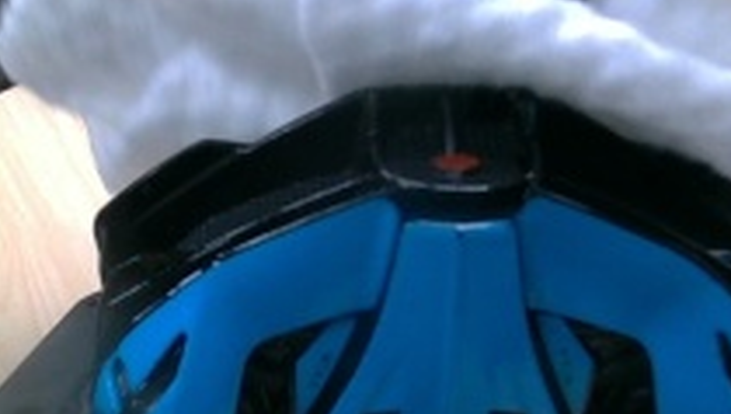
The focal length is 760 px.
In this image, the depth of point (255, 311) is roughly 60 mm.
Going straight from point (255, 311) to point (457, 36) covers 31 mm.
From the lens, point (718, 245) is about 66 mm away.
